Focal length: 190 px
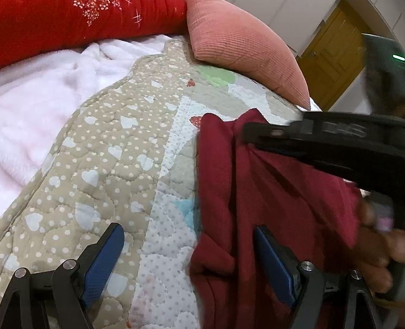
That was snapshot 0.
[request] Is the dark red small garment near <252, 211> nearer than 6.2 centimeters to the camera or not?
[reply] no
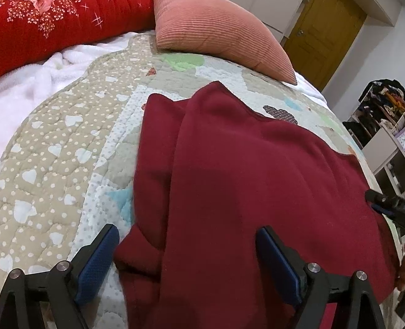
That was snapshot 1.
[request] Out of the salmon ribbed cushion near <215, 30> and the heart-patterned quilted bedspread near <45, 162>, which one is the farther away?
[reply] the salmon ribbed cushion
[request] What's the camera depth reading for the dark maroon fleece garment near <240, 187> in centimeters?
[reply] about 13.0 centimeters
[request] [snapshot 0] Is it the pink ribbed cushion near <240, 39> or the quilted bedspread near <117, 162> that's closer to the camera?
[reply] the quilted bedspread
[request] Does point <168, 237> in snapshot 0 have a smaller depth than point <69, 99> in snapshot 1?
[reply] yes
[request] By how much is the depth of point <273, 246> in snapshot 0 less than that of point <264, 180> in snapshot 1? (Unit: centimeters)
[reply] 5.2 centimeters
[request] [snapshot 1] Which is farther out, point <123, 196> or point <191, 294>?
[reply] point <123, 196>
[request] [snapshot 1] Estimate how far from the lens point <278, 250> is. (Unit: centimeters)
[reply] about 8.6 centimeters
